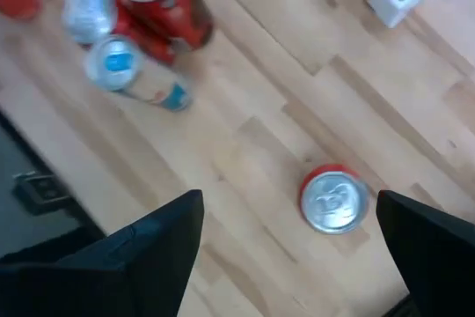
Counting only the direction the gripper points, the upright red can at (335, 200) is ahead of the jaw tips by 12.2 cm.
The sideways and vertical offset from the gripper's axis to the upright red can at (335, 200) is 4.5 cm right and 6.6 cm down.
